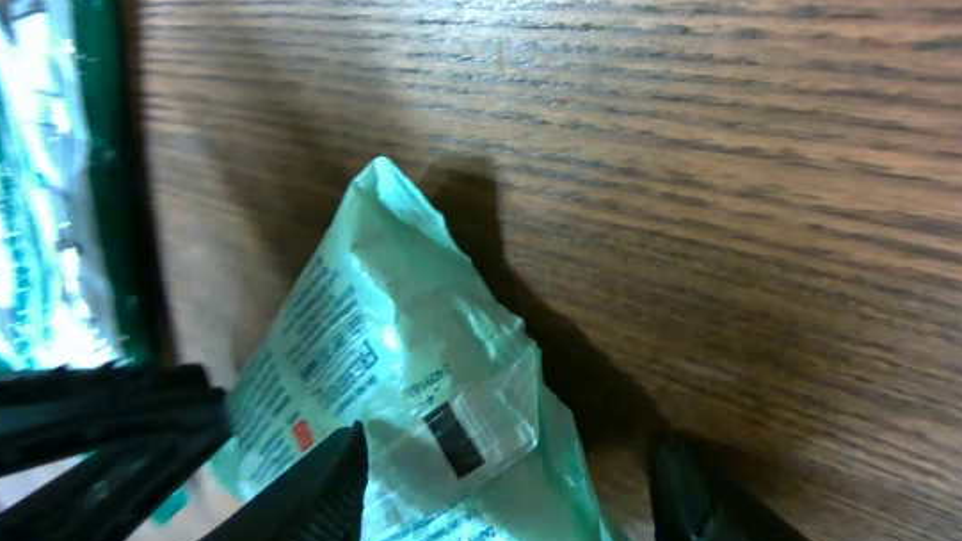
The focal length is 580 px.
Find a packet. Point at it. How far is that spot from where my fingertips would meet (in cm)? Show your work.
Where the fingertips would meet: pixel (507, 456), depth ≈ 9.5 cm
Packet: pixel (397, 351), depth ≈ 9.1 cm
Ahead = object depth − fingertip depth = 9.1 − 9.5 = -0.4 cm
Right of the fingertips ≈ -1.7 cm
Down from the fingertips ≈ -1.8 cm
Straight-line distance = √(ahead² + right² + down²) = √((-0.4)² + (-1.7)² + (-1.8)²) = 2.5 cm
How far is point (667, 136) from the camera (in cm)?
7.8
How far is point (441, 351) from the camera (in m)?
0.09
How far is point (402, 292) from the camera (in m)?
0.09
